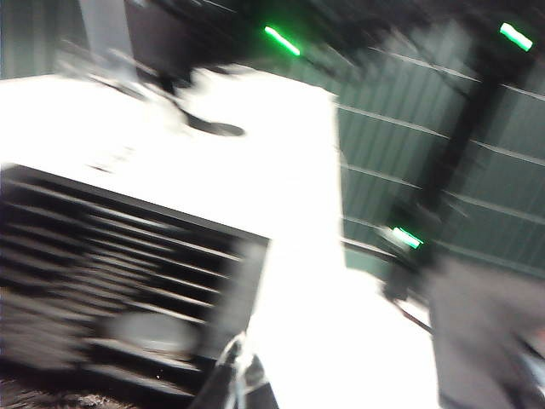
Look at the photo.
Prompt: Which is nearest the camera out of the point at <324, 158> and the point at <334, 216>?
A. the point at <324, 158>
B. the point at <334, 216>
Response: B

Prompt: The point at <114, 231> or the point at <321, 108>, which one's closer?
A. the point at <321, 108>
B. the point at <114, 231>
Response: B

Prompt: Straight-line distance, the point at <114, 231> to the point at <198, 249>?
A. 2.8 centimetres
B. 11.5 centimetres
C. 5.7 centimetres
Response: B

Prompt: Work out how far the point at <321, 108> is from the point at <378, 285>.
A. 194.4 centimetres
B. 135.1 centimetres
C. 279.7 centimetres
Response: B

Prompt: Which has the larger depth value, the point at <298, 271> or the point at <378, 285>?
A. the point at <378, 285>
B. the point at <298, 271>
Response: A

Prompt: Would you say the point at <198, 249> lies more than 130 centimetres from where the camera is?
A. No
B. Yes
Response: A

